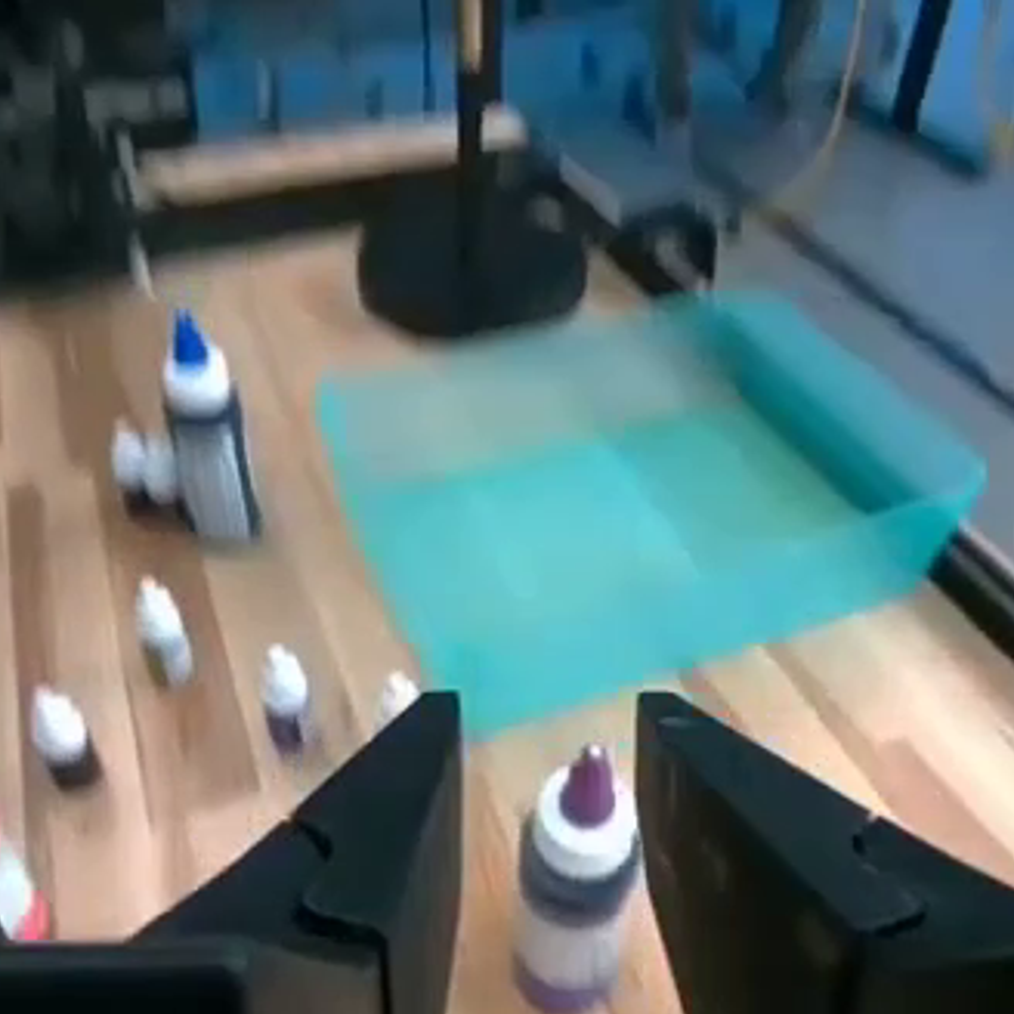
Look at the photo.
Side to side, the width of the translucent green tray is about 26.5 centimeters.
Ranking the small purple-capped food-colouring bottle and the translucent green tray by depth, the farther comes out as the translucent green tray.
Measured in 3D, the distance from the small purple-capped food-colouring bottle at (573, 882) to the translucent green tray at (647, 530) is 25.7 centimeters.
